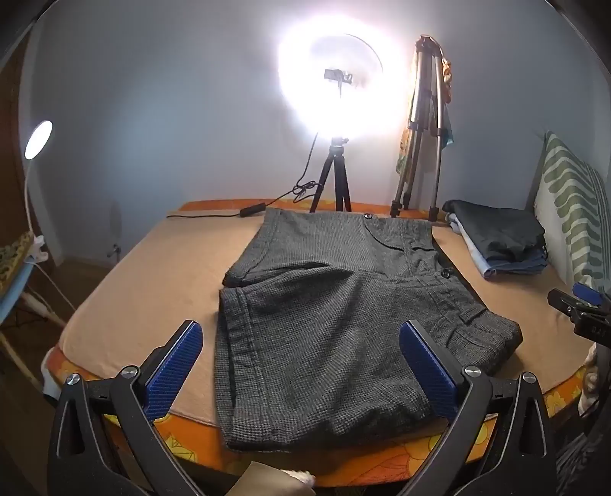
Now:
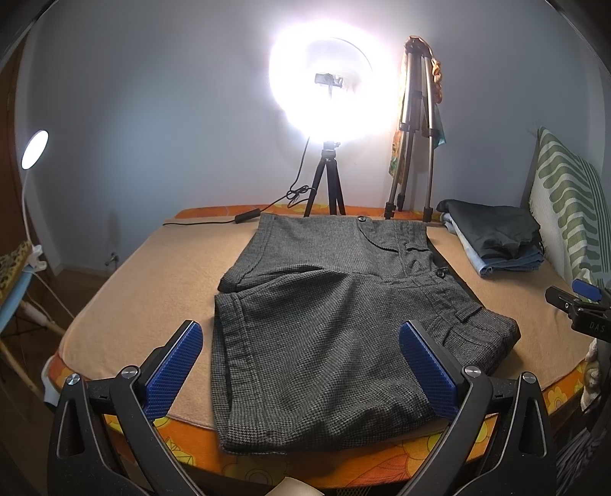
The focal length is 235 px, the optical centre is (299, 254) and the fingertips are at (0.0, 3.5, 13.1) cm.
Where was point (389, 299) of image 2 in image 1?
[394, 298]
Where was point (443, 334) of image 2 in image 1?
[447, 335]
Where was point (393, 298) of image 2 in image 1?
[399, 298]
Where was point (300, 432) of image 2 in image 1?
[305, 431]
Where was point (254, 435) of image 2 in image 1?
[258, 433]
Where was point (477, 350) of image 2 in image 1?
[481, 352]
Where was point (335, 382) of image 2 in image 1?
[340, 381]
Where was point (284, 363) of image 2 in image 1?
[289, 360]
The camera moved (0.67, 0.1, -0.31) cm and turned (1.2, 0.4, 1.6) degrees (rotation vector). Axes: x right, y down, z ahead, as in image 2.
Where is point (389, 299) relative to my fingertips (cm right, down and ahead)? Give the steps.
Same point in image 1: (394, 298)
Lens distortion: small
With the camera's turn undone = (394, 298) rotated by (-1.2, -0.4, -1.6) degrees = (394, 300)
Disparity in x = 394 - 389 = 5 px, too small to triangulate
Depth by eye ~ 30.5 cm
Right of the camera ~ 12.4 cm
Down from the camera ~ 6.2 cm
From the fingertips = (right, down, depth) - fingertips = (12.4, 6.2, 30.5) - (0.0, 3.5, 13.1) = (12.4, 2.7, 17.4) cm
Would the fingertips close on that exact spot? no
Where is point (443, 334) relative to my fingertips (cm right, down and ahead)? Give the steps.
Same point in image 1: (447, 335)
Lens distortion: too large to triangulate
Depth by eye ~ 25.4 cm
Right of the camera ~ 18.9 cm
Down from the camera ~ 10.6 cm
From the fingertips = (right, down, depth) - fingertips = (18.9, 10.6, 25.4) - (0.0, 3.5, 13.1) = (18.9, 7.1, 12.3) cm
Would the fingertips close on that exact spot? no
